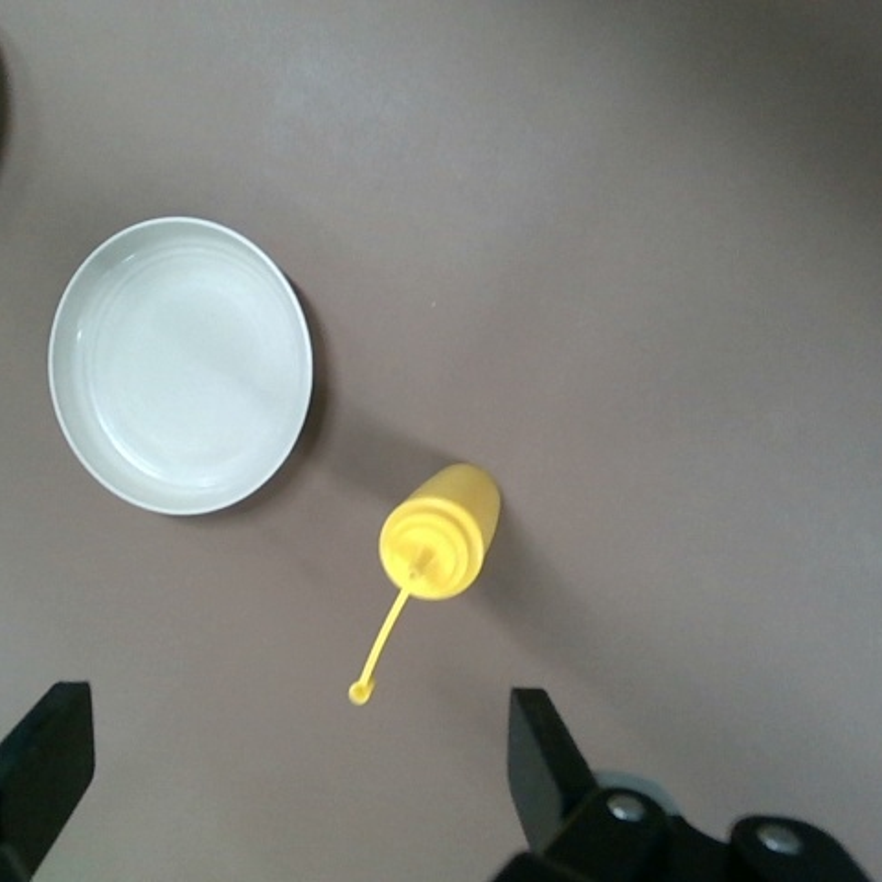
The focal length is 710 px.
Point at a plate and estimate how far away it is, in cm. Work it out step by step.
Pixel: (179, 359)
Edges: (180, 217), (180, 513)
Apparent size = 513 - 217 = 296 px
Physical size: about 20.0 cm
Distance from the camera = focal length * physical size / apparent size = 710 * 20.0 / 296 = 48.0 cm
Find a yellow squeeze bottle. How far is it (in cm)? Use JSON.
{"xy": [436, 537], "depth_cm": 31.0}
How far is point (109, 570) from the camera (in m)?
0.533
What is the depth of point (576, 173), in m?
0.419
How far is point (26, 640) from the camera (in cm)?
56.1
